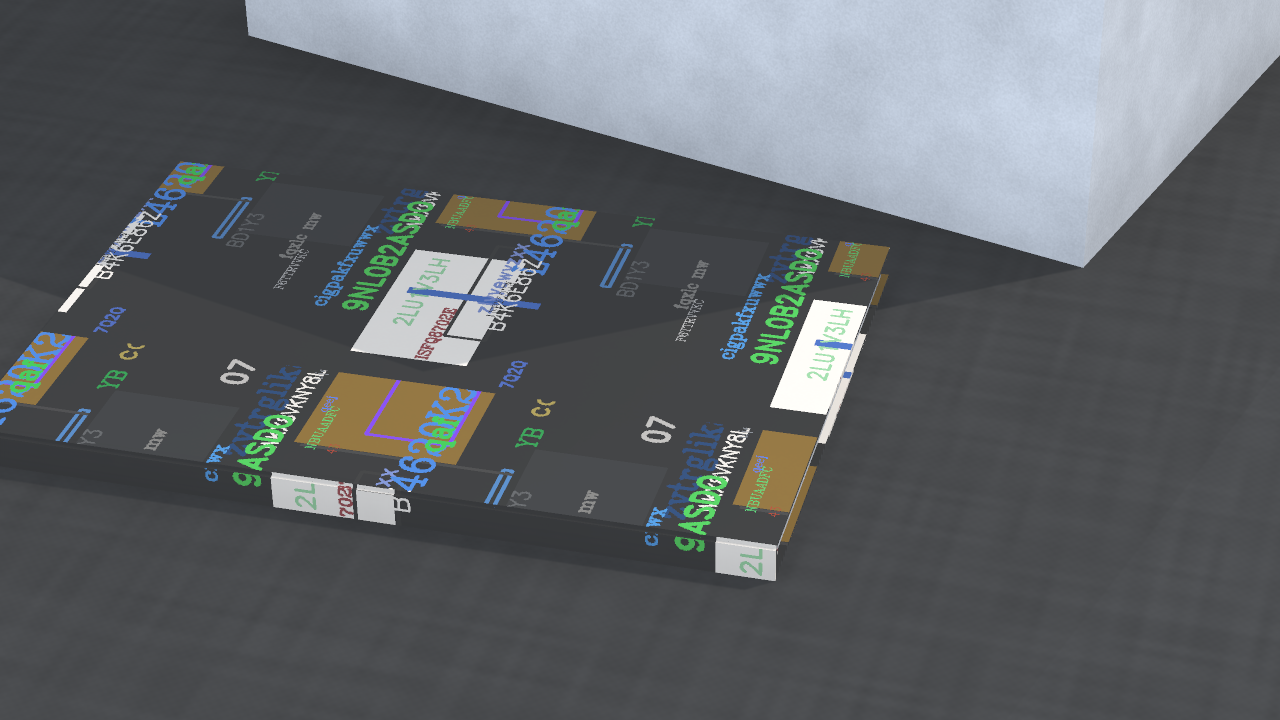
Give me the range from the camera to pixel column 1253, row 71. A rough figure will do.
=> About 36 in.
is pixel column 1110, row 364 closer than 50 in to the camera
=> Yep
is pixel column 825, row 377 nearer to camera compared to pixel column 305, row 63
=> Yep
